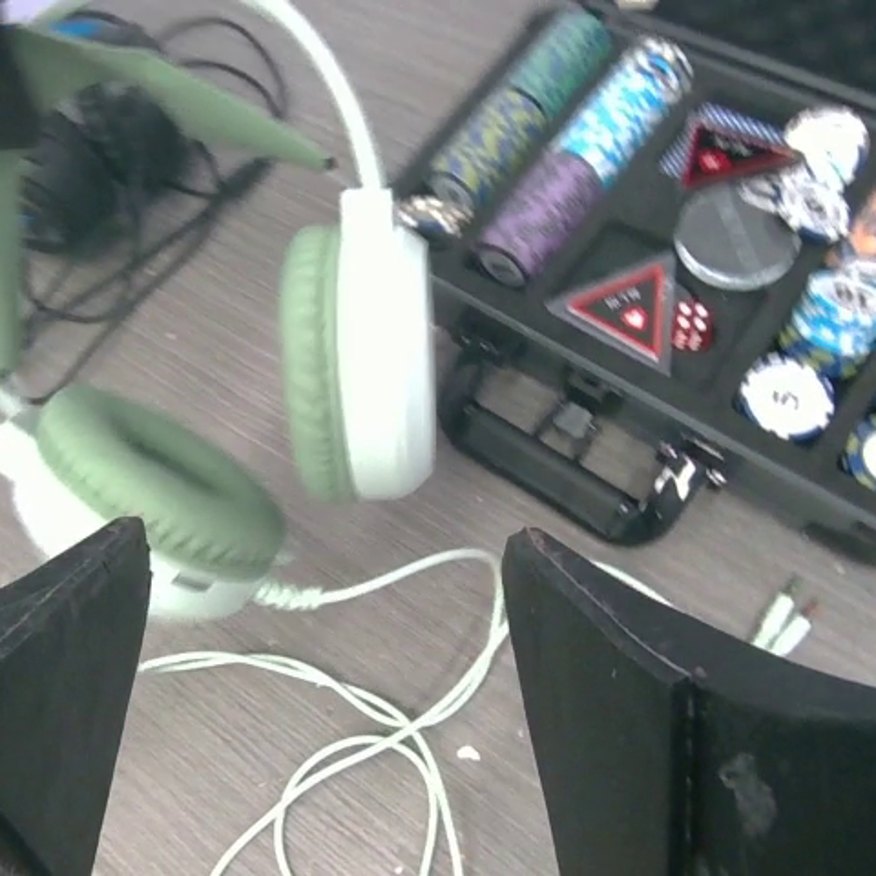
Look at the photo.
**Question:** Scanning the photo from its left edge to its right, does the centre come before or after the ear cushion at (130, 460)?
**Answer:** after

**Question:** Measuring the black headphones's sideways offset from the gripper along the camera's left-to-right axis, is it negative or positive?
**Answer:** negative

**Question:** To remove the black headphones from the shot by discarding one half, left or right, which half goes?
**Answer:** left

